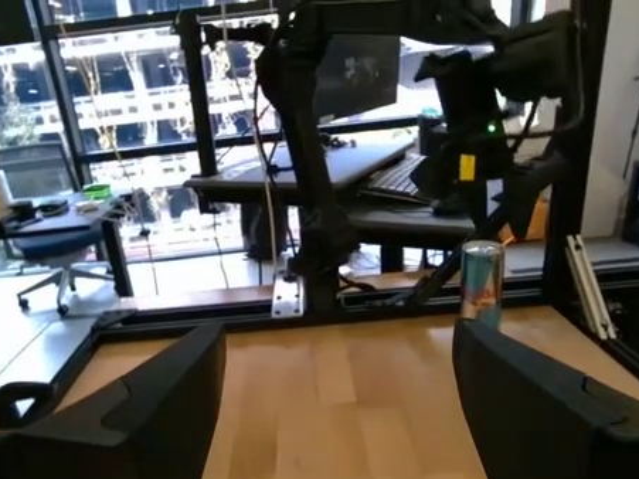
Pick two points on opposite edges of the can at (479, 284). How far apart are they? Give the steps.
Real size: about 5.1 cm
Edges: (461, 284), (502, 284)
Apparent size = 502 - 461 = 41 px
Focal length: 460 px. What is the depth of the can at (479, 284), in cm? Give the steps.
Distance from the camera = focal length * real size / apparent size = 460 * 5.1 / 41 = 57.2 cm
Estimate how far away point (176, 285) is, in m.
3.158
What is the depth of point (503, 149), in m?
0.481
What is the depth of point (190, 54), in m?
1.161
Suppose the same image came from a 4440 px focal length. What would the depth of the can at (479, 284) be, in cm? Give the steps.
Distance from the camera = focal length * real size / apparent size = 4440 * 5.1 / 41 = 552.3 cm
